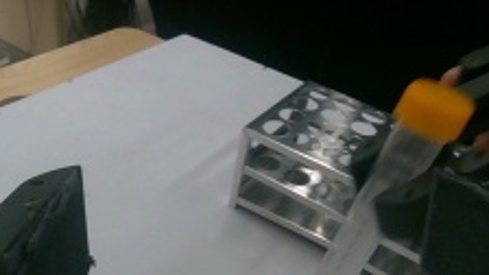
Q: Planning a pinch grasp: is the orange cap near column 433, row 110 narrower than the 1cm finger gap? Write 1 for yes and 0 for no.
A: 0
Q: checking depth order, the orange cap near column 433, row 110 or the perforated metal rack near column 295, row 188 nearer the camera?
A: orange cap
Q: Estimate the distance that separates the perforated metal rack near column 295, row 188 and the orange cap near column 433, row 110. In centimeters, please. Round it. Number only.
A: 18
